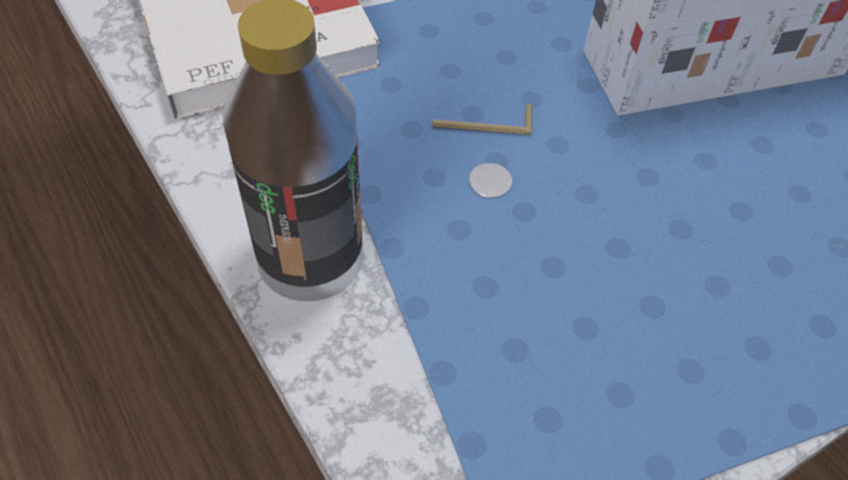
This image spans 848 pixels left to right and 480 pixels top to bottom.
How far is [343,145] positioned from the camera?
0.367 meters

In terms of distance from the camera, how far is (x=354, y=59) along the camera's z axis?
53.6cm

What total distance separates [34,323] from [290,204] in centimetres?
88.0

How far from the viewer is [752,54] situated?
0.514 metres

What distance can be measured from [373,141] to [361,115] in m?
0.023

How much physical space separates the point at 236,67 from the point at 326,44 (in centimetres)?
5.7

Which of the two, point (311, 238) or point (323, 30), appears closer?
point (311, 238)

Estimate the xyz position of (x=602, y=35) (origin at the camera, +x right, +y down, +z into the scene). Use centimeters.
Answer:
(11.1, -12.7, 52.7)

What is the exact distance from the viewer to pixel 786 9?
0.488m

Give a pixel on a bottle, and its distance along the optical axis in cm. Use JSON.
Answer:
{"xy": [294, 155], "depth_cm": 35.4}

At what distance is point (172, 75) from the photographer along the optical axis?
50.8 centimetres

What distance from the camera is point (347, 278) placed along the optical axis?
449mm

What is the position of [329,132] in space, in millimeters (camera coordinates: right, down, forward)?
(-40, -45, 357)

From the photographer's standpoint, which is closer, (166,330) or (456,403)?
(456,403)

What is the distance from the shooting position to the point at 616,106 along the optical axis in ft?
1.730

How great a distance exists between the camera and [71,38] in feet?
4.697

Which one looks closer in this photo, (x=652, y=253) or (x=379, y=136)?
(x=652, y=253)

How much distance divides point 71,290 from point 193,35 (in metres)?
0.734
